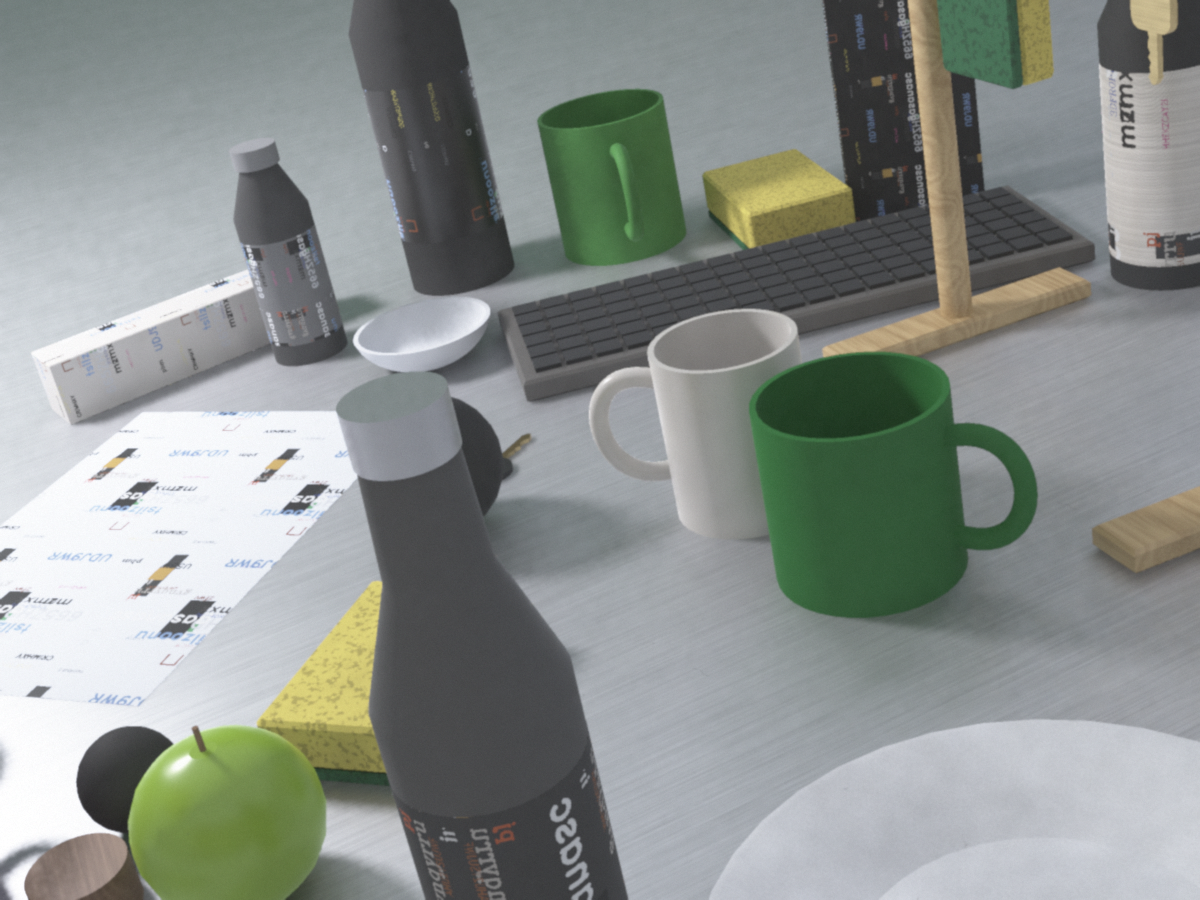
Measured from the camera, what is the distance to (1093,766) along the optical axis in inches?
22.74

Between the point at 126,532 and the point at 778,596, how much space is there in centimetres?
39.4

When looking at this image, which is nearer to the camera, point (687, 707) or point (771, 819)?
point (771, 819)

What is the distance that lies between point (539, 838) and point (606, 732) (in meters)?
0.211

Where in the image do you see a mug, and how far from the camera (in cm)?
[705, 415], 76.3 cm

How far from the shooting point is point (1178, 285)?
3.104ft

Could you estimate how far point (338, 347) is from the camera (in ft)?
3.642

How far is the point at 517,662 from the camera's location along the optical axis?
44.9 cm

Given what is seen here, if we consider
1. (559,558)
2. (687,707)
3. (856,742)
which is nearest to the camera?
(856,742)

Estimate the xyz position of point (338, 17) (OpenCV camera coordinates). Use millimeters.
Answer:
(-353, -585, 2223)

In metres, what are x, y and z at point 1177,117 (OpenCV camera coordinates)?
(0.317, -0.182, 0.902)

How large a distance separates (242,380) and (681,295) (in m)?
0.301

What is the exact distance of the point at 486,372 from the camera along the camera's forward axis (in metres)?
1.033

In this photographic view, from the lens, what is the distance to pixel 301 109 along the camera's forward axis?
5.831 feet

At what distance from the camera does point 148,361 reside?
3.621 ft

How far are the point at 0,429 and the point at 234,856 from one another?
0.613m

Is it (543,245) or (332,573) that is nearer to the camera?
(332,573)

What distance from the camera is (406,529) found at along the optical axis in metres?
0.432
